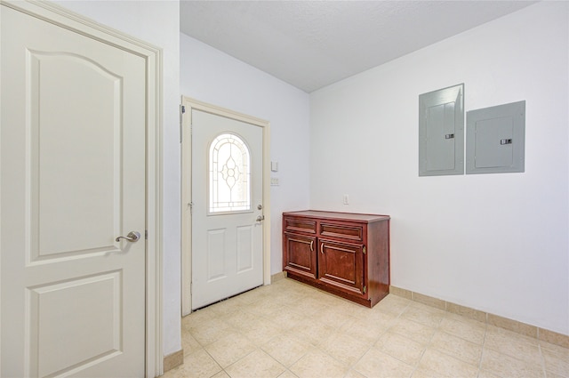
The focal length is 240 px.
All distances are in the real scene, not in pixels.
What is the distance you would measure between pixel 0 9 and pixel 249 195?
2.15 meters

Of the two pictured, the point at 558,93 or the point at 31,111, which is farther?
the point at 558,93

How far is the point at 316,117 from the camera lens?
357 centimetres

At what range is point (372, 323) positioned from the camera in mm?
2176

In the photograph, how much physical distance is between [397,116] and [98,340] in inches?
125

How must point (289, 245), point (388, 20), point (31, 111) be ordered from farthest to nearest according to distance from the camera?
point (289, 245)
point (388, 20)
point (31, 111)

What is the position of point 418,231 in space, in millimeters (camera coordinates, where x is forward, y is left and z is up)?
(2594, -1423, -454)

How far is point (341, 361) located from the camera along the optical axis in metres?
1.68

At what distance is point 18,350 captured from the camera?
1.16 meters

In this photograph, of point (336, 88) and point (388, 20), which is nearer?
point (388, 20)

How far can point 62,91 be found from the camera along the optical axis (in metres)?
1.28

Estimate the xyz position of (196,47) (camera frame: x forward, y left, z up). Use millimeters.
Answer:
(2424, 871, 1405)

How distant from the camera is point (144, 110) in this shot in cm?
152

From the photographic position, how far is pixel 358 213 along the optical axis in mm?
3082

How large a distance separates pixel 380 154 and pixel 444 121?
699 mm

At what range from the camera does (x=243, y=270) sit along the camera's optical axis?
2.81 metres

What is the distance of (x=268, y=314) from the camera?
2328 mm

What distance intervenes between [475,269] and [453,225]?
1.39ft

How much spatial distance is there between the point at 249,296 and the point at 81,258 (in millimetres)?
1765

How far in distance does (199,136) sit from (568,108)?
3.05m

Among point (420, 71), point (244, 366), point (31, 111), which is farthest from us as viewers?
point (420, 71)

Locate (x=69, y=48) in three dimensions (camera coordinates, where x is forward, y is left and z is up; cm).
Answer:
(130, 114, 75)

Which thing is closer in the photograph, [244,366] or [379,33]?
[244,366]
